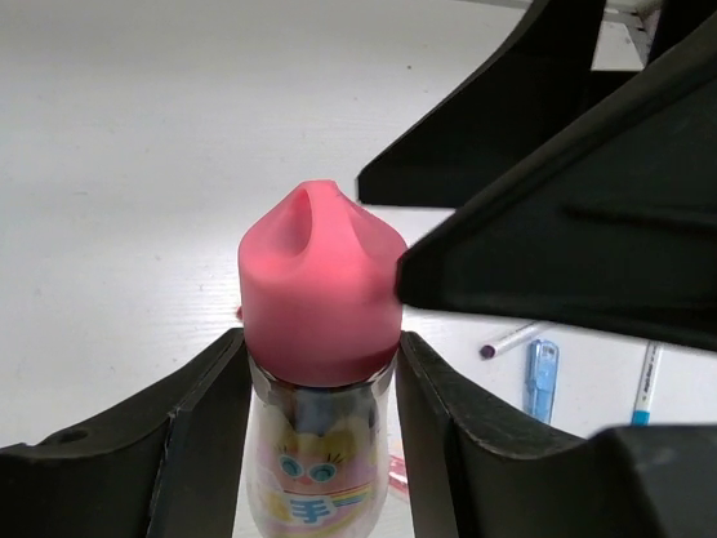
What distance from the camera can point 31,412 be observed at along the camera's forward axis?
33.5 centimetres

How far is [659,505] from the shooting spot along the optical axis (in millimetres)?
32

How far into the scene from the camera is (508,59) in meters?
0.168

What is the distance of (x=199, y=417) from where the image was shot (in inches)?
3.55

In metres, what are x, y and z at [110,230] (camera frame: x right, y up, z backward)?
(-0.200, 0.031, -0.399)

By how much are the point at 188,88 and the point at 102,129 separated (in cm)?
9.0

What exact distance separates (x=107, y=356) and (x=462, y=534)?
14.09 inches

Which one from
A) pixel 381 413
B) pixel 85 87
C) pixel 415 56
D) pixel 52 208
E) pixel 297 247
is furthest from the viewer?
pixel 415 56

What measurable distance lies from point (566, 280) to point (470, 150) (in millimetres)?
92

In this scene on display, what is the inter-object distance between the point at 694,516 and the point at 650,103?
74mm

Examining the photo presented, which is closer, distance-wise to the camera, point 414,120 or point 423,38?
point 414,120

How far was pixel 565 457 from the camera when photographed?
4.2 cm

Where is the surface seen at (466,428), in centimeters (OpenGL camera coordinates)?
(1.6, -2.4, -7.5)

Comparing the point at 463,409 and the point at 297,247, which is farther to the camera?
the point at 297,247

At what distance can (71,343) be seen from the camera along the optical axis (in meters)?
0.359

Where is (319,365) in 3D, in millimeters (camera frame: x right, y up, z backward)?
(-9, -23, -120)

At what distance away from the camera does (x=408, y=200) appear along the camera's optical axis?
0.601ft

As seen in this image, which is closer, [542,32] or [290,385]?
[290,385]

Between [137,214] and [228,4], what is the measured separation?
0.854 ft

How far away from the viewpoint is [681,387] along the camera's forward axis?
1.701ft

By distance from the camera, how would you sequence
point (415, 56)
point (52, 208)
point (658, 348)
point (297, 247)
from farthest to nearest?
1. point (415, 56)
2. point (658, 348)
3. point (52, 208)
4. point (297, 247)

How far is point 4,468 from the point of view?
0.042 m

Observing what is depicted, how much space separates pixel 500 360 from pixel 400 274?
0.391m
